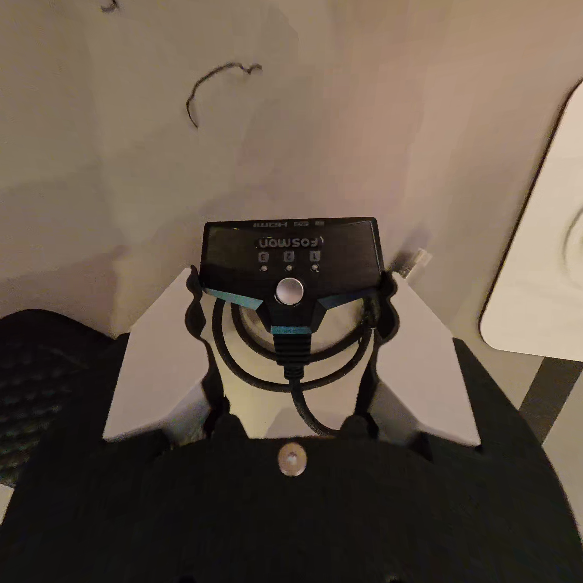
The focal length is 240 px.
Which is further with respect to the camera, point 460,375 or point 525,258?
point 525,258

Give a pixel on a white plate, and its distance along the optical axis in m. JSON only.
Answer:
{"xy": [536, 252], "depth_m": 0.208}

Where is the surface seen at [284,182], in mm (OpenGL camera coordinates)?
(-5, 84, -188)

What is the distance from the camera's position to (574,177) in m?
0.193

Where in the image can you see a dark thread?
(208,76)

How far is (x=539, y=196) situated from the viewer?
196mm

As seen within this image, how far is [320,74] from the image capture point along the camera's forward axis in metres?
0.171

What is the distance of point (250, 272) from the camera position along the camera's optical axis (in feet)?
0.420

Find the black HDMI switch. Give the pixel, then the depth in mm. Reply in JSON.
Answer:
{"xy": [290, 249], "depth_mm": 127}

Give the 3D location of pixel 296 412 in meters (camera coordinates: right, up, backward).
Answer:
(0.005, -0.122, -0.246)

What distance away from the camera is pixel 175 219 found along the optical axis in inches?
7.54

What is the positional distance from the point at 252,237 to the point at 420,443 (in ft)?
0.352

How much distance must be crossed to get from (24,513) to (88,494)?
0.034 feet

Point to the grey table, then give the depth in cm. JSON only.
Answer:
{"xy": [347, 126], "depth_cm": 18.0}

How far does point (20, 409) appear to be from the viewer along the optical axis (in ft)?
0.677

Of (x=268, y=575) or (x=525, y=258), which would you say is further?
(x=525, y=258)

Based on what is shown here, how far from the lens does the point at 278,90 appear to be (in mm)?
172

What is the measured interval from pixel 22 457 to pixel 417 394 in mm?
338

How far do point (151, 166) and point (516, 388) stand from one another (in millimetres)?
391

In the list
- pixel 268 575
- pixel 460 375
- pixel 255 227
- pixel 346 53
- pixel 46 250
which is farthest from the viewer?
pixel 46 250

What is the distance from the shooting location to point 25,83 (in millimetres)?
164
